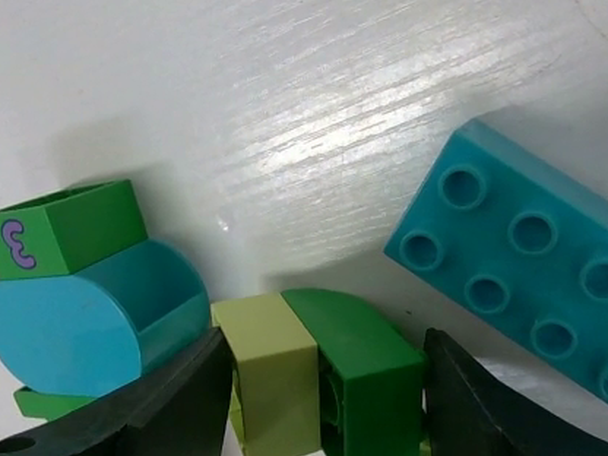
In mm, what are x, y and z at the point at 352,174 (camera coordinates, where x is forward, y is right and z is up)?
(144, 12, 13)

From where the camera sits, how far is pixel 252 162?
0.513 feet

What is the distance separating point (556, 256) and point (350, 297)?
60 mm

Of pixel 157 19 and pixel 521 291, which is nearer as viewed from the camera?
pixel 521 291

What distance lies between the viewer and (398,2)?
127 mm

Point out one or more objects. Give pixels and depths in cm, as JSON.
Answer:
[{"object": "lime brick", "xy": [272, 379], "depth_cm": 13.0}, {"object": "dark green brick", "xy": [367, 385], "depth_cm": 12.0}, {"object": "teal eight-stud brick", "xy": [560, 282], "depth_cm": 10.8}]

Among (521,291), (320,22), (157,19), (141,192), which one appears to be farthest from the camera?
(141,192)

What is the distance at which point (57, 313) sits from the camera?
163 millimetres

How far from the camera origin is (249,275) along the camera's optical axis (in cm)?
16.9

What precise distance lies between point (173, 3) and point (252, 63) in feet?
0.086

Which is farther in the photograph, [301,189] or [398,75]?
[301,189]

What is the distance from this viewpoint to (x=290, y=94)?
5.72 inches

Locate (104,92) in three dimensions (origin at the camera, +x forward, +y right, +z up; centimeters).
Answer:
(17.2, -5.7, 3.8)

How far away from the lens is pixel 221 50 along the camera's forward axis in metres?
0.150

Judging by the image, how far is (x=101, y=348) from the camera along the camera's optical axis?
0.525 ft

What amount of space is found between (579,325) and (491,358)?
0.036 meters

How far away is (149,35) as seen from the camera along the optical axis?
0.159 meters
